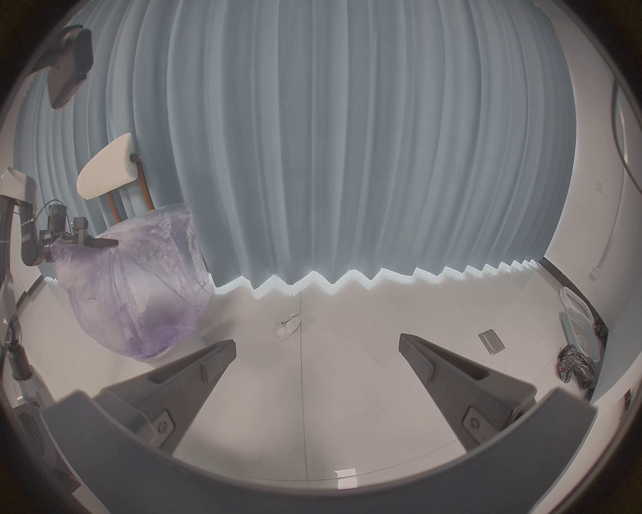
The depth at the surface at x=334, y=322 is 68.0 centimetres.
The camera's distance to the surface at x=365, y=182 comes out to 59.4 centimetres.
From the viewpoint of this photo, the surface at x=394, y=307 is 73.0 centimetres away.
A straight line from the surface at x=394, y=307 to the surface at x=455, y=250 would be 48.5 centimetres long.
